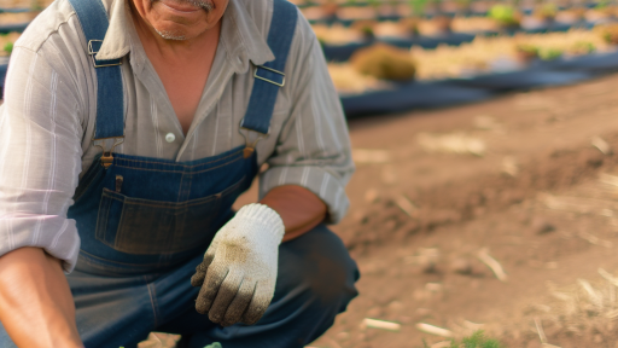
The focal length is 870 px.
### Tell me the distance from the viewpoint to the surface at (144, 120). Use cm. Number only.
132

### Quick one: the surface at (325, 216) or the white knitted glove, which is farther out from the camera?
surface at (325, 216)

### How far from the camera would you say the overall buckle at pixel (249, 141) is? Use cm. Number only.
142

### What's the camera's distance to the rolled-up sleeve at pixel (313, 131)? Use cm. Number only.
147

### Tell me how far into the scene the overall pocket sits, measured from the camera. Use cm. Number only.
139

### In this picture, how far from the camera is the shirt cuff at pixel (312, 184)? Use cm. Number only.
146

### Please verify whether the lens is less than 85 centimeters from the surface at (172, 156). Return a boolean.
False

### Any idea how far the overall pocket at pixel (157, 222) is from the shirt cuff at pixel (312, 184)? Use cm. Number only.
26

